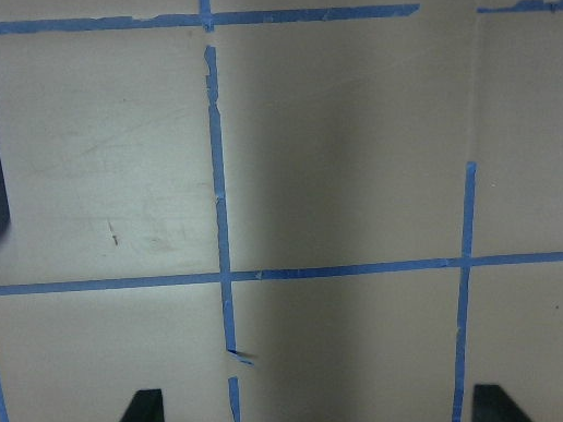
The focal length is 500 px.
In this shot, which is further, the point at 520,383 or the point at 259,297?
the point at 520,383

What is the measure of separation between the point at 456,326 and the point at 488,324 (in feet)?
0.11

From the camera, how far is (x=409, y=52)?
45.4 centimetres

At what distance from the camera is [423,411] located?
54.8 centimetres

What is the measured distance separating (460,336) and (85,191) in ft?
1.32

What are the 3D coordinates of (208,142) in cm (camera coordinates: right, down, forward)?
(-6.6, -6.3, 46.2)

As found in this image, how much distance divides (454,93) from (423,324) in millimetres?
233

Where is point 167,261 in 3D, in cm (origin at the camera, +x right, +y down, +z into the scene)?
(-11.0, 4.9, 48.8)

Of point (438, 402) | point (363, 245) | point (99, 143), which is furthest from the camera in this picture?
point (438, 402)

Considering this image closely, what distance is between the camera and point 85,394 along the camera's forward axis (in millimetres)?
518

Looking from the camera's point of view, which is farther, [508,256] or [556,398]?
[556,398]

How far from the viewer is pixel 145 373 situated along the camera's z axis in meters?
0.52

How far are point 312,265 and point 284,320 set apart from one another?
0.212ft

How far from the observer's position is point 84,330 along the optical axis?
1.640ft

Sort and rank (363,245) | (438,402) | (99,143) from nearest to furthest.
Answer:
(99,143) < (363,245) < (438,402)

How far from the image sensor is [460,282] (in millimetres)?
513

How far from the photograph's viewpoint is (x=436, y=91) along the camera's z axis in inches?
18.26

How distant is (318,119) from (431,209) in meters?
0.14

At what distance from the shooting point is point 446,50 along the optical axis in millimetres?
456

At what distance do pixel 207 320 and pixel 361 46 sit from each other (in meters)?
0.30

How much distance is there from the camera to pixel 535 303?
524mm

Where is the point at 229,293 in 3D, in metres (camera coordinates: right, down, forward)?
(-0.051, 0.082, 0.500)

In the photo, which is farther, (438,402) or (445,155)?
(438,402)
